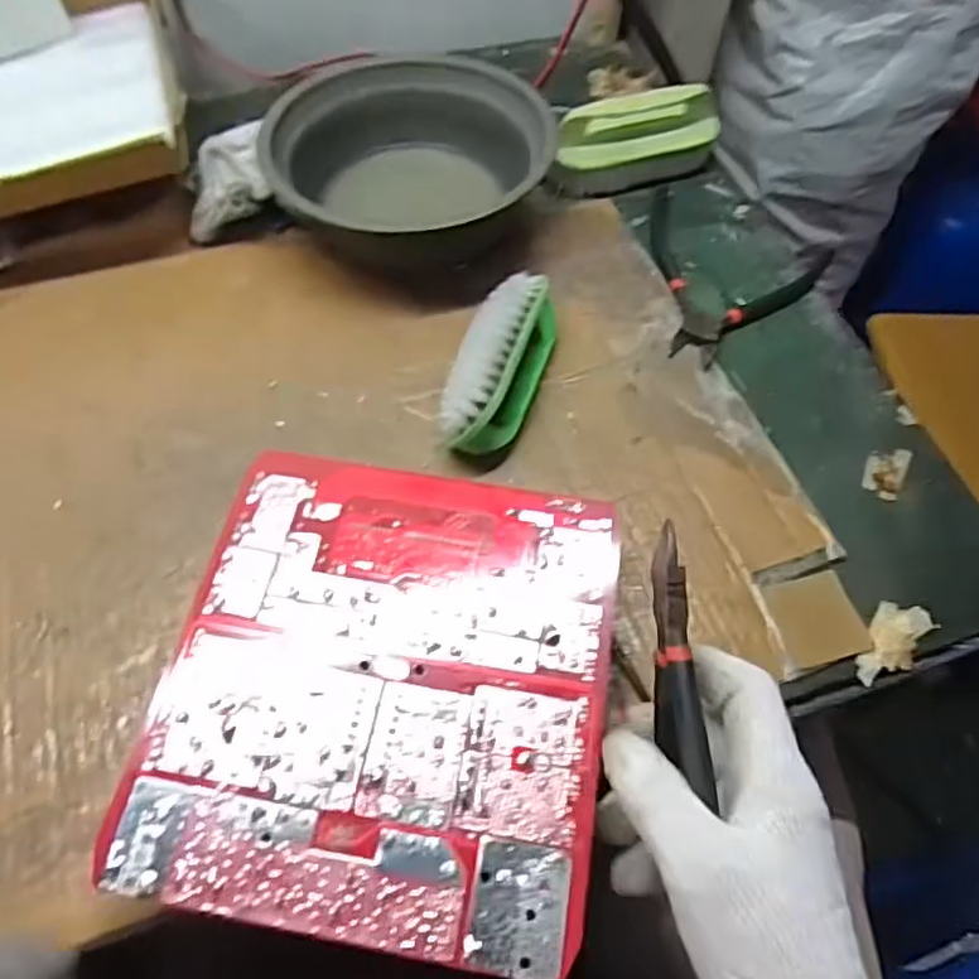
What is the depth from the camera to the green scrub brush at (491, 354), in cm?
43.3
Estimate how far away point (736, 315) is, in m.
0.488
